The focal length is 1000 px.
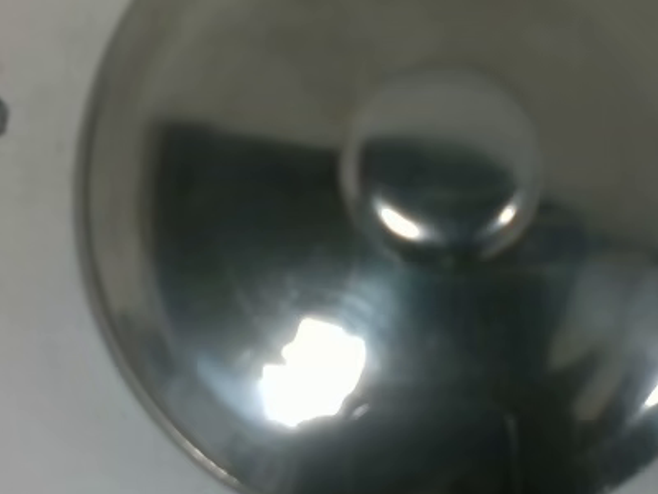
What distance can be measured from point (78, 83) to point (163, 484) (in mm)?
81

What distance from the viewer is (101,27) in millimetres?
205

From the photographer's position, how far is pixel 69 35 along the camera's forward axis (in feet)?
0.674

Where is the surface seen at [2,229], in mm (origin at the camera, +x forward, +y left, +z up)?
(203, 64, 3)

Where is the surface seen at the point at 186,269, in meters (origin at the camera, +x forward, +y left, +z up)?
(0.188, 0.026, -0.004)

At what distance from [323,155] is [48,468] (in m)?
0.081

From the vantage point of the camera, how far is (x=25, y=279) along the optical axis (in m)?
0.201

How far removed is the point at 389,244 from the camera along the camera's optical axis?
18.0 cm

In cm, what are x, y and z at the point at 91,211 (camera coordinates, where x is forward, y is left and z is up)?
(19.9, 4.6, 0.7)

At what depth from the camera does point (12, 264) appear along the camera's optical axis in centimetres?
20.2

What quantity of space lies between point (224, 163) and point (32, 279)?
0.046m

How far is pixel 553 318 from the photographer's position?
0.180 meters

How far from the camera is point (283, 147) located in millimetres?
186

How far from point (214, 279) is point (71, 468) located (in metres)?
0.048

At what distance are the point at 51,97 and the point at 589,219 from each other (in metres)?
0.108

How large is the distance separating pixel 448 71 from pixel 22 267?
0.091m

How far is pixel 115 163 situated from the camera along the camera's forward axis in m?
0.197

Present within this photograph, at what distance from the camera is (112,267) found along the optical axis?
0.640ft
